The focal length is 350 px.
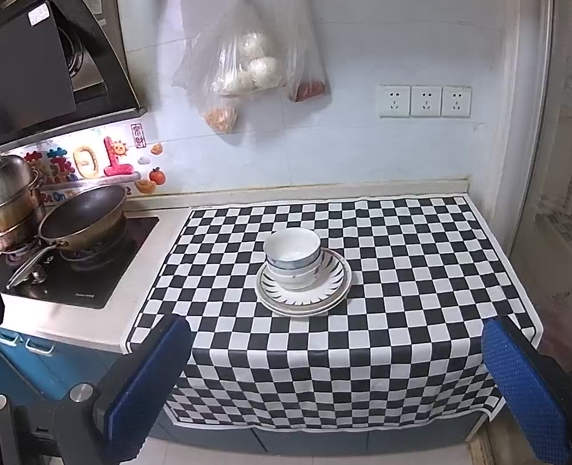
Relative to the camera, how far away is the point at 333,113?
0.908m

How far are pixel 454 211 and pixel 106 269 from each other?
38.99 inches

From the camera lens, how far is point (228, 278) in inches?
32.23

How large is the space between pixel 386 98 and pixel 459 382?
723mm

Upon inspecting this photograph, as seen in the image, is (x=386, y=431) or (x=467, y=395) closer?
(x=467, y=395)

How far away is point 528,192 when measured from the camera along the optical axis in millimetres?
758

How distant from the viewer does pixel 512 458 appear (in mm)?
739

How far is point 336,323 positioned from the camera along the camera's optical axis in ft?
2.201

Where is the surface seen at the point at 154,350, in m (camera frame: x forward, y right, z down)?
(0.095, -0.039, 0.034)

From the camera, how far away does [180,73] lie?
86.5cm

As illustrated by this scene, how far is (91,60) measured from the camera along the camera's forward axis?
30.14 inches

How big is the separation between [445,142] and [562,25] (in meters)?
0.489

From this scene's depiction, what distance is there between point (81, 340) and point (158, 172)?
1.927ft

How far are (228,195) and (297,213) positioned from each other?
24.0 cm

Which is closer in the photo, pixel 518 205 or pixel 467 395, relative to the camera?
pixel 467 395

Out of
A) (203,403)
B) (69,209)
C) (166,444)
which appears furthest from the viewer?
(166,444)

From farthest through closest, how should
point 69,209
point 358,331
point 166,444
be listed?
point 166,444, point 69,209, point 358,331

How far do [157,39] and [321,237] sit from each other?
2.338ft

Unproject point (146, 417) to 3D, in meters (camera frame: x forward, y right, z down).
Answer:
(0.083, -0.040, 0.051)

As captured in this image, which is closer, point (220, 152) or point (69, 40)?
point (69, 40)

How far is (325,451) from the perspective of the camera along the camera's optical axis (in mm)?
1009

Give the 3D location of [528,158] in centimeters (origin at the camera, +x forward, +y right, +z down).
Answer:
(71.3, 59.7, -18.1)

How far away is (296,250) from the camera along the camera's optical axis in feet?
2.261
